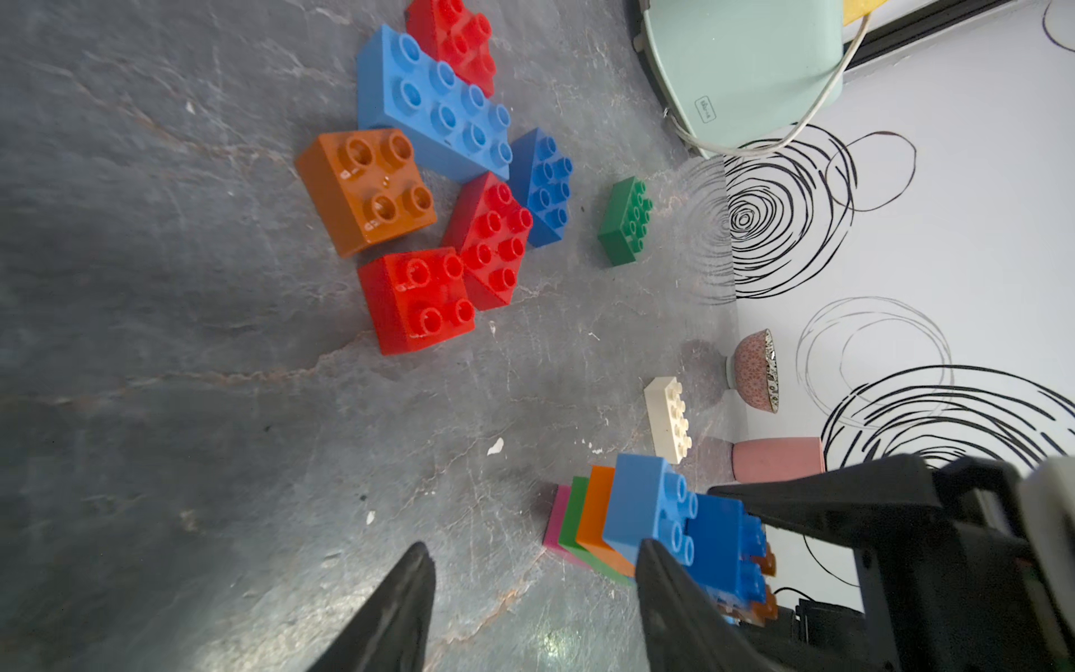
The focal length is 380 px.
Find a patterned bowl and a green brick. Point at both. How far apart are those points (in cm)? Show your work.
Patterned bowl: at (752, 365), depth ≈ 53.0 cm
Green brick: at (621, 234), depth ≈ 27.7 cm
Difference in the image plane ≈ 26.7 cm
Depth difference = 53.0 - 27.7 = 25.3 cm
Distance = √(difference in the image plane² + depth difference²) = √(26.7² + 25.3²) = 36.8 cm
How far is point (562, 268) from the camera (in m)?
0.241
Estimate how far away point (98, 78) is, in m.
0.089
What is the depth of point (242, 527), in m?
0.102
